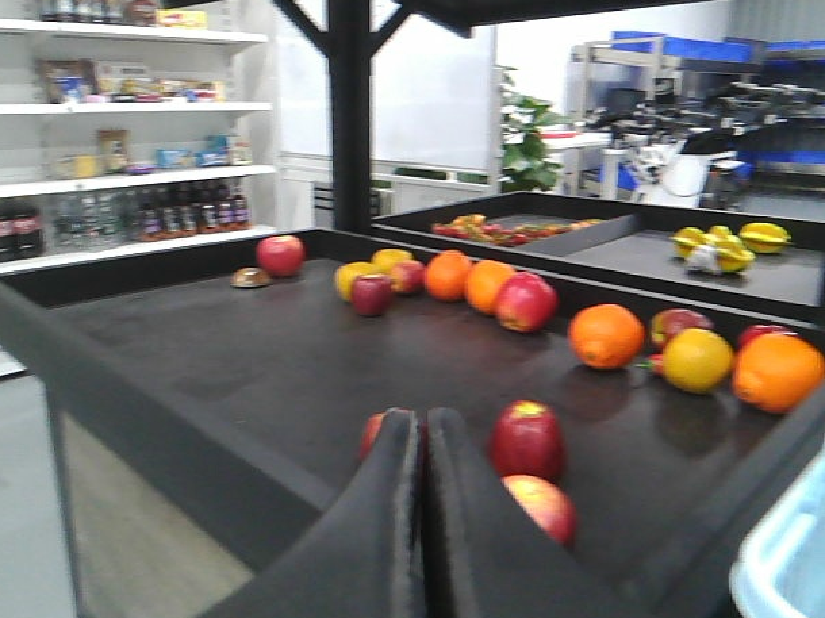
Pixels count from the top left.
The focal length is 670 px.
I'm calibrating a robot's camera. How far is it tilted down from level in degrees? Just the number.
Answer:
19
